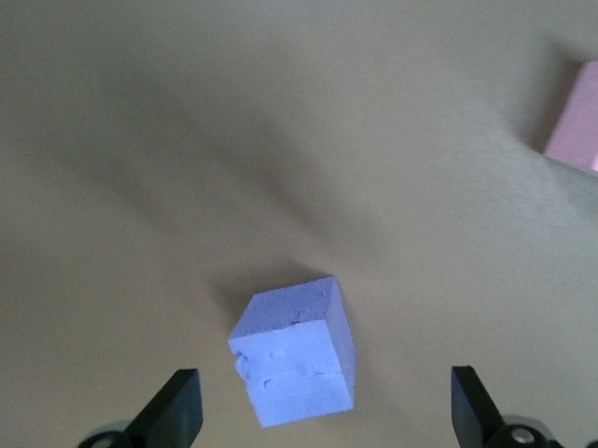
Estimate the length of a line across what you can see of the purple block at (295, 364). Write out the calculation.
Actual span ≈ 8.1 cm
Edges: (278, 290), (308, 417)
Span in pixels = √((308 - 278)² + (417 - 290)²) = 130 px
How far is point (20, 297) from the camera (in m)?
0.30
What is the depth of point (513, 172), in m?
0.27
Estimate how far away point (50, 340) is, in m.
0.31
